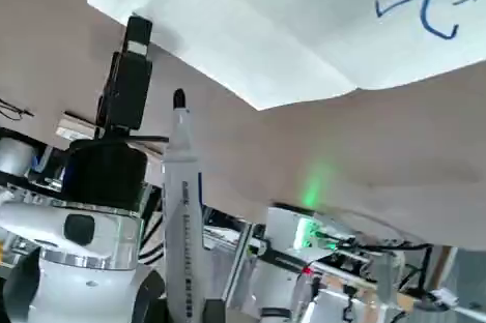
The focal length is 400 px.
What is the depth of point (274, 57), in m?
0.331
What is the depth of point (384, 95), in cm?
34.8
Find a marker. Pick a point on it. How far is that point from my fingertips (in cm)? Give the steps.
Where the fingertips would meet: at (189, 315), depth ≈ 15.6 cm
Marker: at (183, 222), depth ≈ 13.4 cm
Forward = object depth - fingertip depth = 13.4 - 15.6 = -2.2 cm
Right of the fingertips ≈ -0.1 cm
Down from the fingertips ≈ -3.9 cm
Straight-line distance = sqrt(forward^2 + right^2 + down^2) = sqrt((-2.2)^2 + (-0.1)^2 + (-3.9)^2) = 4.5 cm
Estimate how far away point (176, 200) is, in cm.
13.3
